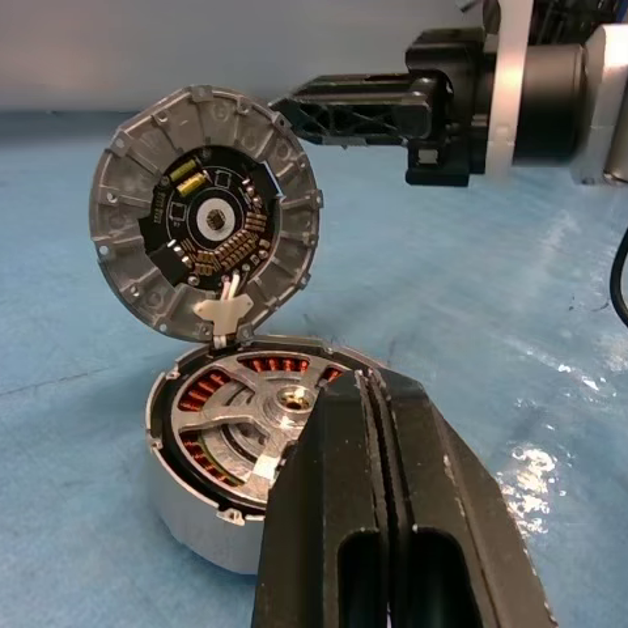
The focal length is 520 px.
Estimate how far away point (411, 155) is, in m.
0.22
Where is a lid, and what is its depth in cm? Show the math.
Position in the image: (206, 196)
Opposite edges: (145, 110), (264, 318)
Size in pixels = √((264 − 145)² + (318 − 110)²) = 240 px
Real size ≈ 8.6 cm
Distance from the camera = focal length × real size ÷ size in pixels = 520 × 8.6 ÷ 240 = 18.6 cm
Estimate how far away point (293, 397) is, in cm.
18.5
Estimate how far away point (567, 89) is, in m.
0.19
